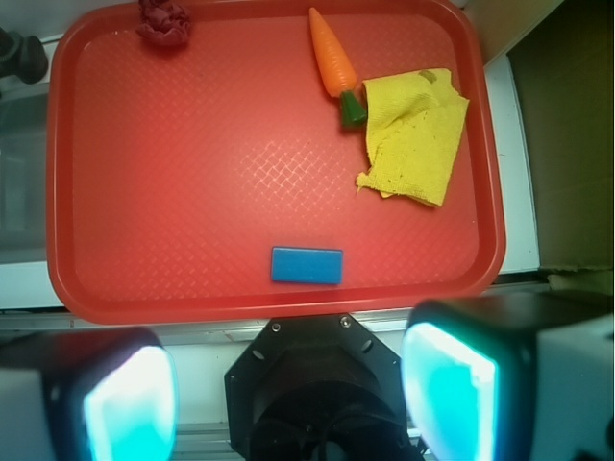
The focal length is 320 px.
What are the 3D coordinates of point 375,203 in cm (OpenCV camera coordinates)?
(7.6, -2.9, 28.9)

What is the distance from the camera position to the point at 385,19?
0.30 metres

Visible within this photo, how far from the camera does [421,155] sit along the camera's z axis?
279 mm

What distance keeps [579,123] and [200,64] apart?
338 mm

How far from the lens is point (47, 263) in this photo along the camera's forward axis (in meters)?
0.27

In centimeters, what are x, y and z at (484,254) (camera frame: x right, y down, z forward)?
(17.6, 1.8, 28.3)

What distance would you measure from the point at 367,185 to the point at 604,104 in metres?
0.19

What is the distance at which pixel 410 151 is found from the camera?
0.28m

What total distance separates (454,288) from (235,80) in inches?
10.94

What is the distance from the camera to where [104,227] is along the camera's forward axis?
28.6 cm

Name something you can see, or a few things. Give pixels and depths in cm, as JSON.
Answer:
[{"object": "carrot", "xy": [333, 58], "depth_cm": 27.7}, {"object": "tray", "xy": [58, 192], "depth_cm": 27.8}, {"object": "cloth", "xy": [413, 139], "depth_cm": 27.9}]

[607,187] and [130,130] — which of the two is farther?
[130,130]

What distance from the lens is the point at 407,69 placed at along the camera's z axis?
298 millimetres

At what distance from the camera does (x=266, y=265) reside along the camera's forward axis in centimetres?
28.6

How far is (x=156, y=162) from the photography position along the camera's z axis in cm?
29.0

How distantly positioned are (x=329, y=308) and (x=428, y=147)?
168 mm
